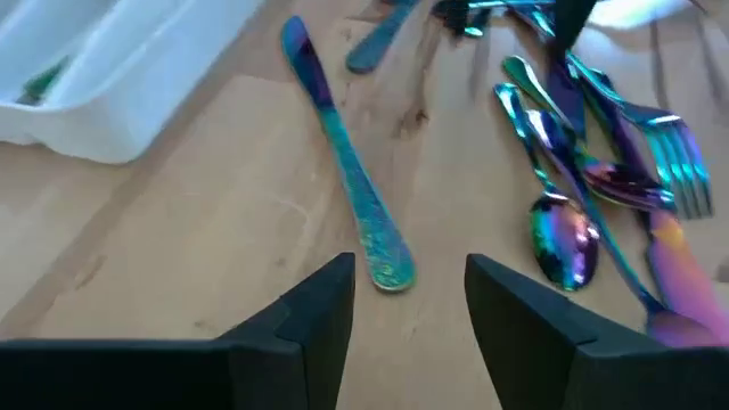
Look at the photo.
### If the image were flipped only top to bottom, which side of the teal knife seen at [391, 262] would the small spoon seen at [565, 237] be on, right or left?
right

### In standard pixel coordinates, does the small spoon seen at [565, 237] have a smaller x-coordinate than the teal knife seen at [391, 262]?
no

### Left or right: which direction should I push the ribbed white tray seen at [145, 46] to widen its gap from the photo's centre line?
left

